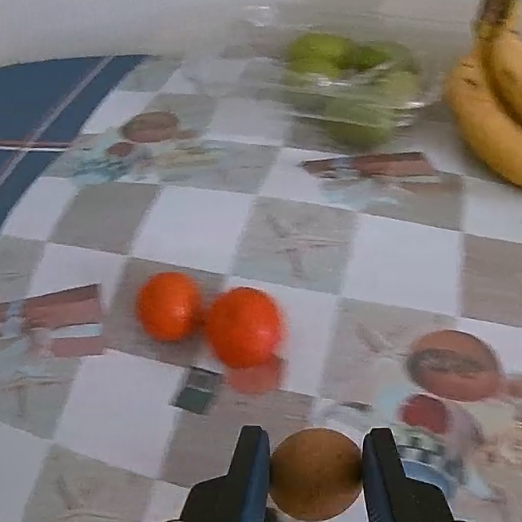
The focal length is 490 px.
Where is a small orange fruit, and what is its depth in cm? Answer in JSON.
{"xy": [170, 301], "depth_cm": 24.1}
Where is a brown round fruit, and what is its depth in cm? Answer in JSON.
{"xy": [316, 468], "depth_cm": 11.4}
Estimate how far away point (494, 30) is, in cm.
28.9
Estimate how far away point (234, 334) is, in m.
0.232
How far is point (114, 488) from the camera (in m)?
0.219
